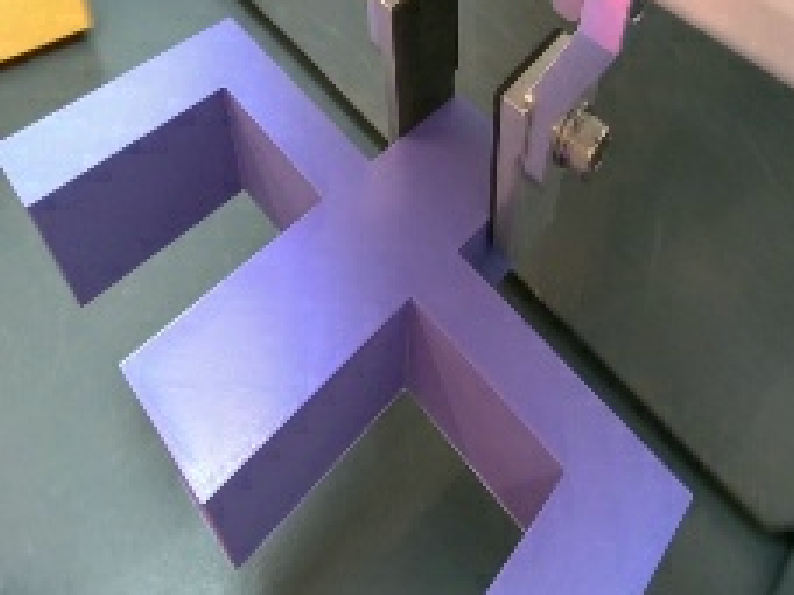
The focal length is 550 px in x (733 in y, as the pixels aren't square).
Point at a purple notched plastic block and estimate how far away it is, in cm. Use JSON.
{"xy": [372, 288], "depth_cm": 12.4}
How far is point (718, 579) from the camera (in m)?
0.183
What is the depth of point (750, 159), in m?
0.194
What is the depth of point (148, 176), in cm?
14.6
